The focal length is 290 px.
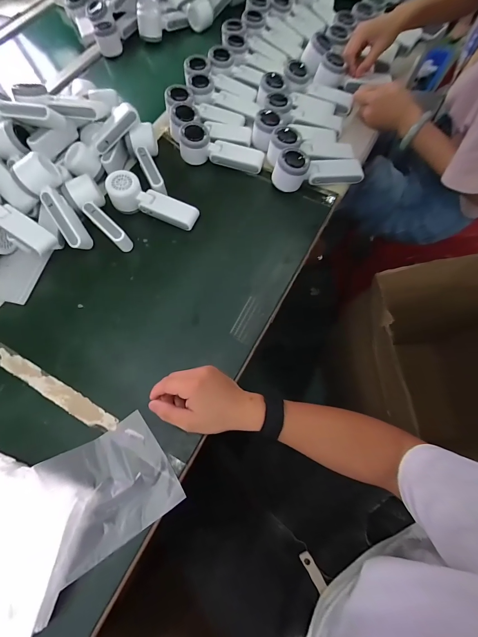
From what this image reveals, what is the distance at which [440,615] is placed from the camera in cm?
24.1

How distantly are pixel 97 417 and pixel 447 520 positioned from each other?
418mm

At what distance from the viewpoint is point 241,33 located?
0.659 metres

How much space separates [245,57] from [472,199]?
584 millimetres

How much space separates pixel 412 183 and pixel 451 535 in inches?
28.50

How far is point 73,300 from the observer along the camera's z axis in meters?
0.479

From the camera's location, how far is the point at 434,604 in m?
0.248

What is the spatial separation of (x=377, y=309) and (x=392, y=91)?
0.408 m

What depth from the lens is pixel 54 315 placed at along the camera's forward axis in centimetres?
47.0

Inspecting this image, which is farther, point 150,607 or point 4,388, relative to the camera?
point 150,607

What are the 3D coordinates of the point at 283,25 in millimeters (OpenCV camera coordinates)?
(108, -711, 695)

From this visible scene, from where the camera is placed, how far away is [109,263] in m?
0.502

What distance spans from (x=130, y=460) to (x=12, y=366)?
0.788 feet

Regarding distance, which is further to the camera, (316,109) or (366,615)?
(316,109)

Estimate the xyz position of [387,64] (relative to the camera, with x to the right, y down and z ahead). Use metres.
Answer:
(0.333, -0.570, 0.644)

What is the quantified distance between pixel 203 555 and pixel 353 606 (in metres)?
0.361

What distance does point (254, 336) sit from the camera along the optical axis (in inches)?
17.39

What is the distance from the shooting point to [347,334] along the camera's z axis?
0.807m

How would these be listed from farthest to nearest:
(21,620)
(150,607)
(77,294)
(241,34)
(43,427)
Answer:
(241,34)
(150,607)
(77,294)
(43,427)
(21,620)

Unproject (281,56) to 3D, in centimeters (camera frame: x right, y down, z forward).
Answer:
(10.1, -62.2, 68.0)

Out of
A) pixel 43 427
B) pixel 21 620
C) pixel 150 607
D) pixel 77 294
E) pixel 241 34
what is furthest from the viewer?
pixel 241 34

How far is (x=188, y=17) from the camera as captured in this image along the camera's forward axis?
756 millimetres

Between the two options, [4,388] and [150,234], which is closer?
[4,388]
